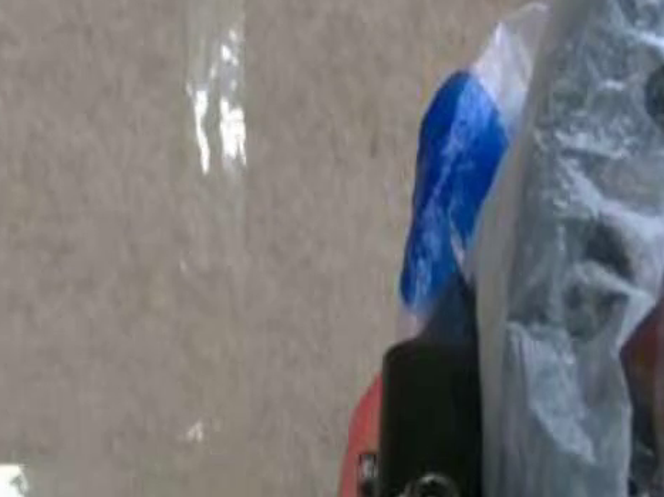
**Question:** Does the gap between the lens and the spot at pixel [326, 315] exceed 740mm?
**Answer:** no

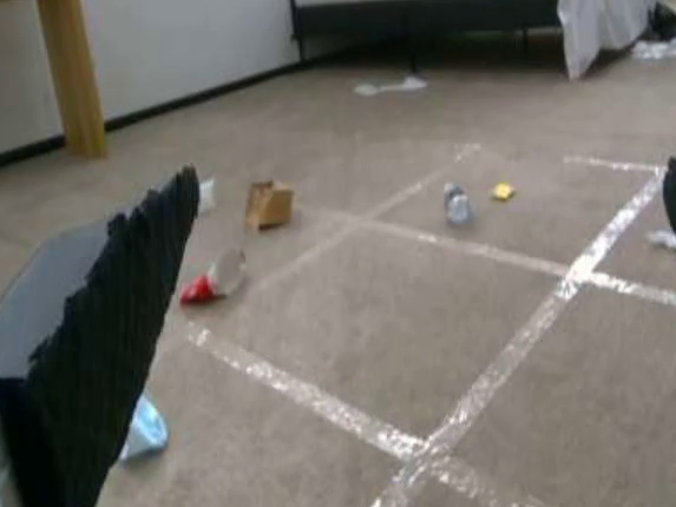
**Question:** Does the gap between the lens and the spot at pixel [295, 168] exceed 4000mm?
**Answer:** no

